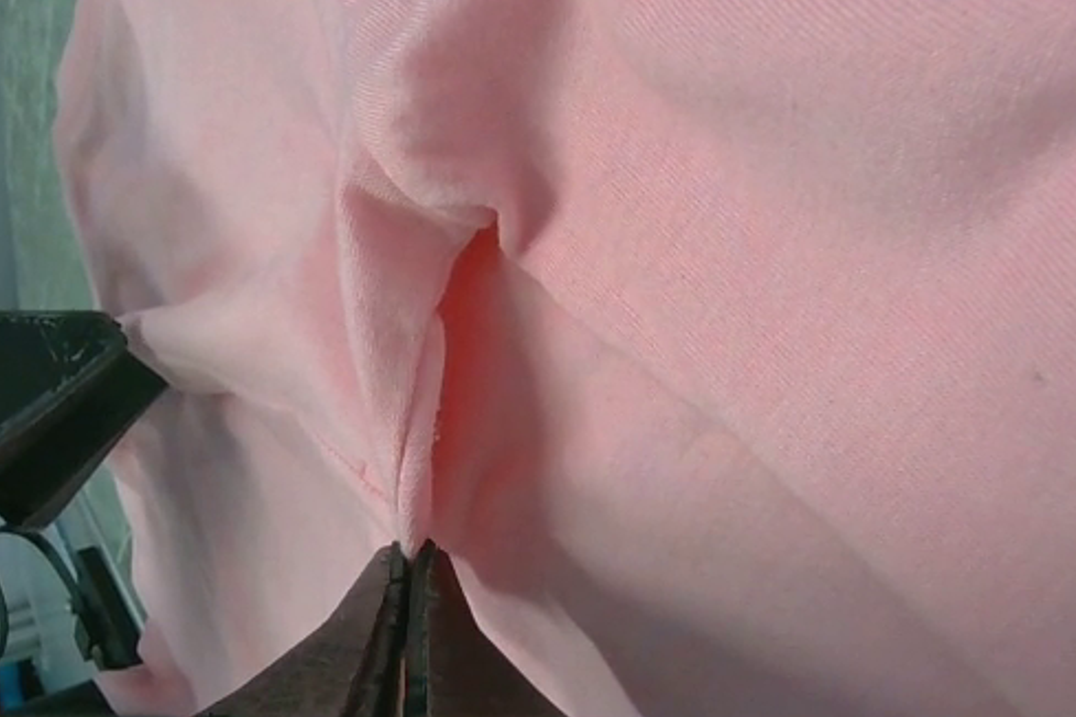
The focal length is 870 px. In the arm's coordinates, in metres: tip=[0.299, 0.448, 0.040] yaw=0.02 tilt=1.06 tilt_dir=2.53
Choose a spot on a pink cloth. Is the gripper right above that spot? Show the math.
Pink cloth: at (678, 276)
Spot straight below the gripper: (503, 540)
Gap right in the picture ≈ 0.039 m
Gap up in the picture ≈ 0.052 m
Picture right, in the arm's axes = (cos(yaw), sin(yaw)) = (cos(0.02), sin(0.02)) = (1.000, 0.020)
Picture up, in the arm's axes = (-sin(yaw), cos(yaw)) = (-0.020, 1.000)
Move = gap right * picture right + gap up * picture up = 0.039 * (1.000, 0.020) + 0.052 * (-0.020, 1.000) = (0.038, 0.053) m
Goal = tip + move = (0.299, 0.448) + (0.038, 0.053) = (0.337, 0.501) m
Distance to move = sqrt(0.038^2 + 0.053^2) = 0.065 m
Lined up (within 0.02 m)? 0.065 >= 0.02, so no
